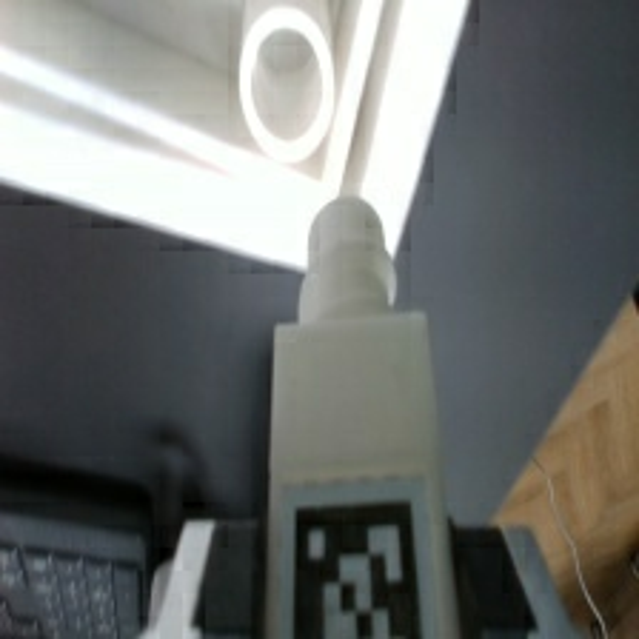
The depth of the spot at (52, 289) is 22.9 centimeters.
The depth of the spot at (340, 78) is 16.1 centimeters.
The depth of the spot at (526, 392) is 28.1 centimeters.
